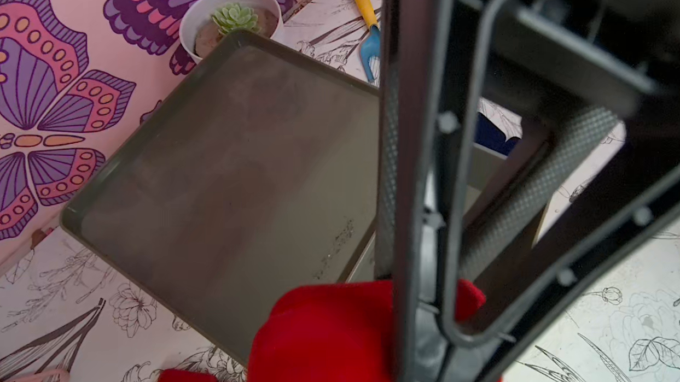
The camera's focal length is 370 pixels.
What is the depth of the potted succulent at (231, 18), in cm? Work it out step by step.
True size ≈ 13.0 cm
Opposite edges: (179, 33), (278, 5)
Size in pixels = sqrt((278 - 179)^2 + (33 - 5)^2) = 103 px
Distance from the camera = focal length * true size / size in pixels = 370 * 13.0 / 103 = 46.7 cm
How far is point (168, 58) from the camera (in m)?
0.534
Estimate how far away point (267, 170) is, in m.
0.264
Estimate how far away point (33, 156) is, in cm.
45.8
